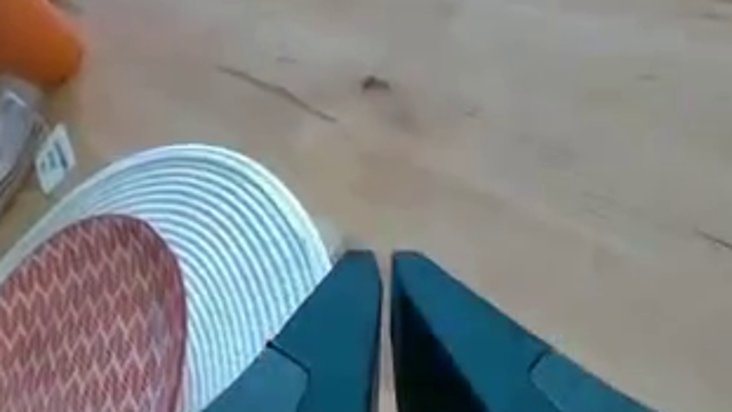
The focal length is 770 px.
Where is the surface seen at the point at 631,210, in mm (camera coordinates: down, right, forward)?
(1, 96, 284)

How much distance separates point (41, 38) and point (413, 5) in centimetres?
32.5

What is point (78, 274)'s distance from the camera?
0.442 metres

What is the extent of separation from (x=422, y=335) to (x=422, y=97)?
0.949 feet

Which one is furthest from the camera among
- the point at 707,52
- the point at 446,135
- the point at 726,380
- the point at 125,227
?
the point at 125,227

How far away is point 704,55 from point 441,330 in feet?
0.832

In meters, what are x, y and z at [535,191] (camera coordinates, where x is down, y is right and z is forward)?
(-0.006, 0.067, 0.309)

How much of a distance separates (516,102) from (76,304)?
0.272 metres

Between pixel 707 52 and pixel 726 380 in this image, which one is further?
pixel 707 52

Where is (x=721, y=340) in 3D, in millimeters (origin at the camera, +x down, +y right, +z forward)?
(42, 111, 250)

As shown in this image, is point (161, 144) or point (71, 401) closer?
point (71, 401)

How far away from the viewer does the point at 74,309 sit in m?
0.435

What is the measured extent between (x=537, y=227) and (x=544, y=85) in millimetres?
65

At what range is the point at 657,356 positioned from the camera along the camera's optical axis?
0.848ft

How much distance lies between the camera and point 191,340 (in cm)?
37.0

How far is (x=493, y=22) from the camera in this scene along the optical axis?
14.18 inches

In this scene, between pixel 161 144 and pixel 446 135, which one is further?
pixel 161 144

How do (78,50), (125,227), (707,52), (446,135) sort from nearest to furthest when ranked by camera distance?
(707,52), (446,135), (125,227), (78,50)

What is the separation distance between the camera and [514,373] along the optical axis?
72mm

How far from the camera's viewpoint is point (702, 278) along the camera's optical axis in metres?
0.260

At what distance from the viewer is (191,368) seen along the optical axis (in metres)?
0.362

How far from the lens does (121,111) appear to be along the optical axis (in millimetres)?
522

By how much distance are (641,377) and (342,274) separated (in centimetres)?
19.2
